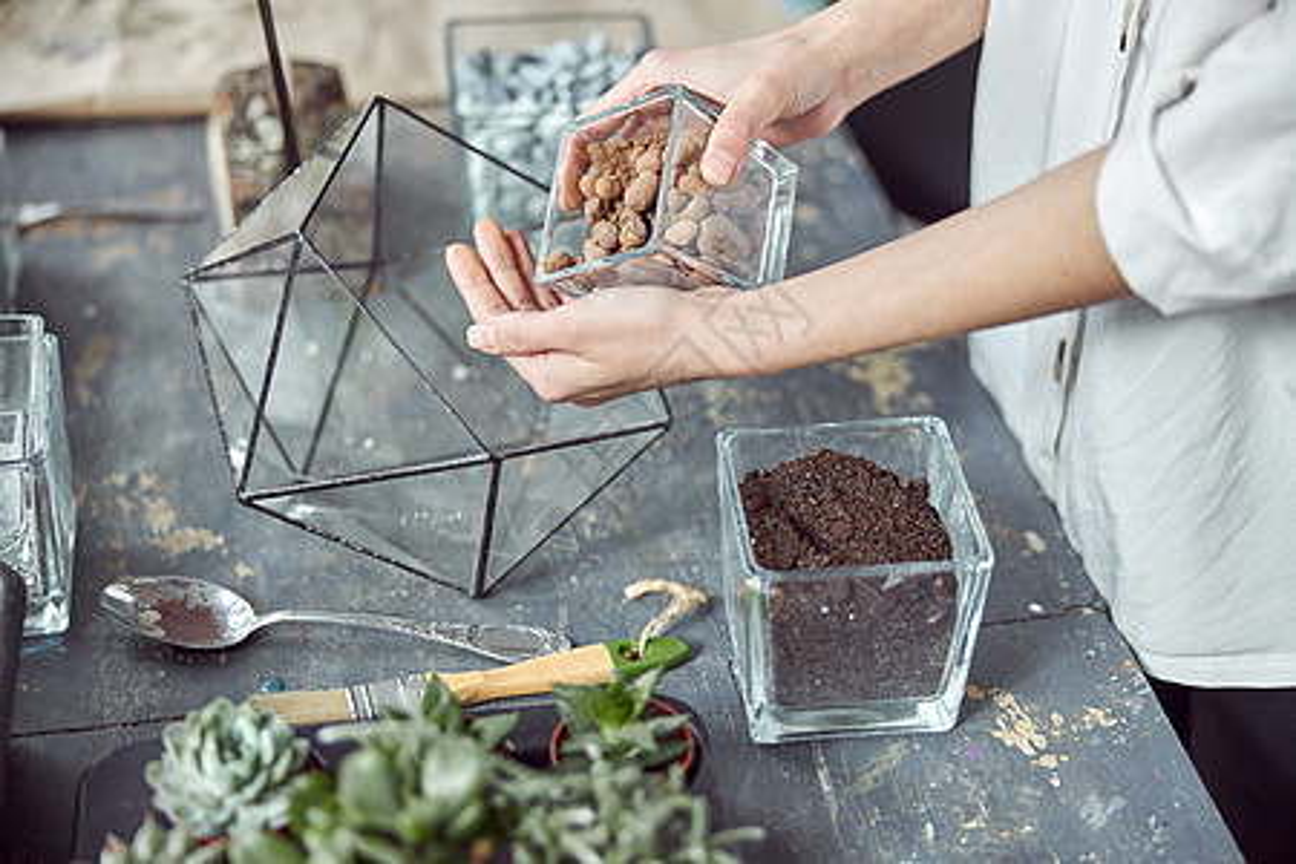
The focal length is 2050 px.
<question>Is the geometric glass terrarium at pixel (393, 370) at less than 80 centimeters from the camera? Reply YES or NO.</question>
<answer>NO</answer>
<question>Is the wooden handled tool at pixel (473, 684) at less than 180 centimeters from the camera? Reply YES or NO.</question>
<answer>YES</answer>
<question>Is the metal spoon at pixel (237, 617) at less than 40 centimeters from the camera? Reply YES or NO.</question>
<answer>NO</answer>
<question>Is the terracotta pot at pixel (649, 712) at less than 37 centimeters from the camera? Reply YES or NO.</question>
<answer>NO</answer>
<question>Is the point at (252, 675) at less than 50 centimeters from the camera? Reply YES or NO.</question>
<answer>NO</answer>
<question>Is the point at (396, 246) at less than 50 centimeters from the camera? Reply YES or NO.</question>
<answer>NO</answer>
